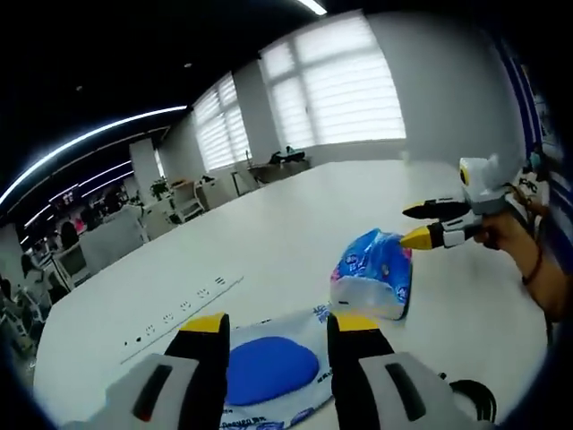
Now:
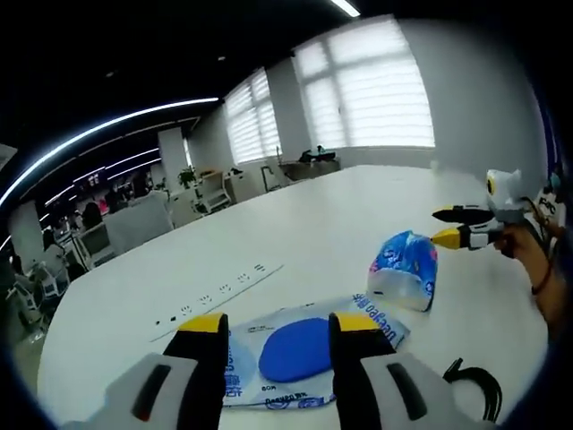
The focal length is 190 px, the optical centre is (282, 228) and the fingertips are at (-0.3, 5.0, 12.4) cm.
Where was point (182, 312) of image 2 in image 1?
[146, 332]
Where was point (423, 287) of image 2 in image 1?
[395, 293]
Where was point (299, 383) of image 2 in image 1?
[256, 407]
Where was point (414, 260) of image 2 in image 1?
[382, 263]
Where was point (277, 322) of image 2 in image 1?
[234, 341]
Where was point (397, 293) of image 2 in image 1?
[364, 302]
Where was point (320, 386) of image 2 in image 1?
[280, 410]
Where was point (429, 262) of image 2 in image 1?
[402, 262]
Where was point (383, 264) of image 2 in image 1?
[345, 271]
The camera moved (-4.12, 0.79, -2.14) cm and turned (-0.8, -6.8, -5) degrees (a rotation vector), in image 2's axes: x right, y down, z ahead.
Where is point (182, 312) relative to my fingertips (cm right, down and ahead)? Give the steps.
In image 1: (146, 332)
Lens distortion: too large to triangulate
Depth by eye ≈ 27.9 cm
Right of the camera ≈ -17.9 cm
Down from the camera ≈ 14.9 cm
From the fingertips = (right, down, depth) − fingertips = (-17.9, 14.9, 27.9) − (-0.3, 5.0, 12.4) = (-17.6, 9.9, 15.5) cm
Would closing now pinch that exact spot? no
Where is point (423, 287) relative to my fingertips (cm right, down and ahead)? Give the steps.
In image 1: (395, 293)
Lens distortion: too large to triangulate
Depth by eye ≈ 19.1 cm
Right of the camera ≈ 18.7 cm
Down from the camera ≈ 7.8 cm
From the fingertips = (right, down, depth) − fingertips = (18.7, 7.8, 19.1) − (-0.3, 5.0, 12.4) = (19.0, 2.8, 6.7) cm
Would closing now pinch that exact spot? no
